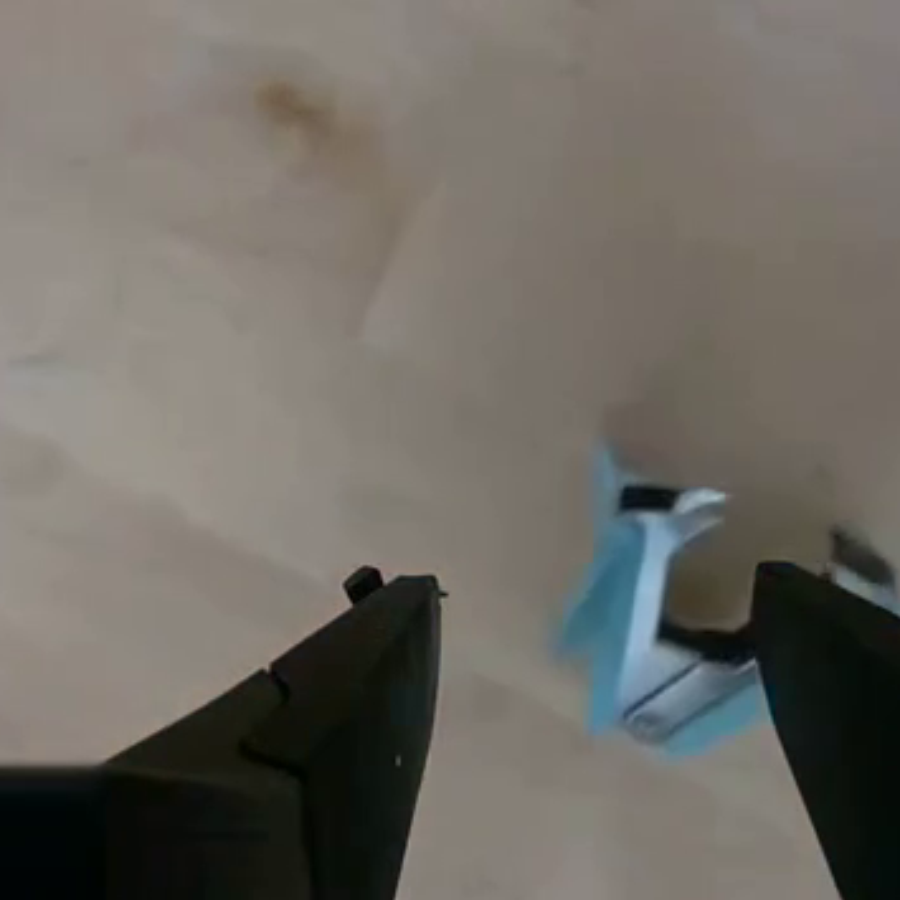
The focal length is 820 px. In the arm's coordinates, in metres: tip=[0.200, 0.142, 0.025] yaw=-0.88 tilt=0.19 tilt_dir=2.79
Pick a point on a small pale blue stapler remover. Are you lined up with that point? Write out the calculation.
Small pale blue stapler remover: pixel (652, 627)
Going straight down, the gripper lands at: (608, 497)
Offset right in the picture ~ 0.009 m
Offset up in the picture ~ -0.019 m
Picture right, in the arm's axes = (cos(yaw), sin(yaw)) = (cos(-0.88), sin(-0.88)) = (0.637, -0.771)
Picture up, in the arm's axes = (-sin(yaw), cos(yaw)) = (0.771, 0.637)
Move = offset right * picture right + offset up * picture up = 0.009 * (0.637, -0.771) + (-0.019) * (0.771, 0.637) = (-0.009, -0.019) m
Target = tip + move = (0.200, 0.142) + (-0.009, -0.019) = (0.191, 0.123) m
Length of the move = sqrt((-0.009)**2 + (-0.019)**2) = 0.021 m
Lined up (within 0.02 m)? 0.021 >= 0.02, so no
